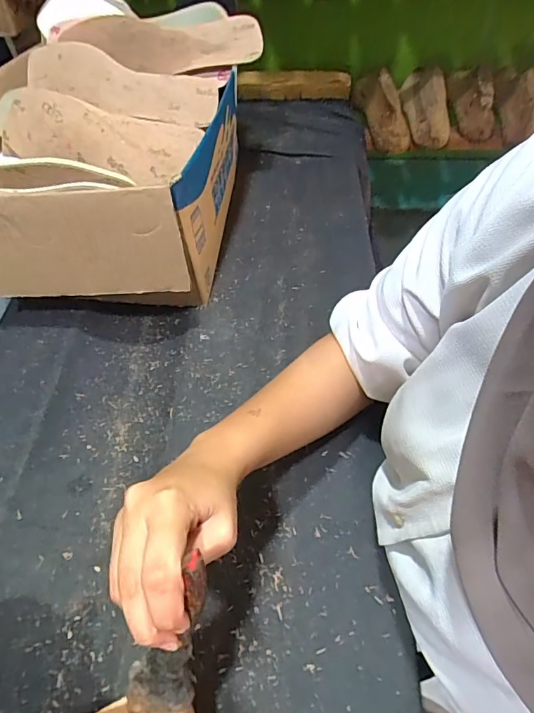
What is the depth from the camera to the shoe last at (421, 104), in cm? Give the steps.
Opposite edges: (422, 70), (433, 149)
Real span parallel to the image plane ≈ 14.0 cm
Span in the image = √((433 - 422)² + (149 - 70)²) = 80 px
Focal length ≈ 470 px
Distance = focal length · real span / span in the image = 470 · 14.0 / 80 = 82.2 cm
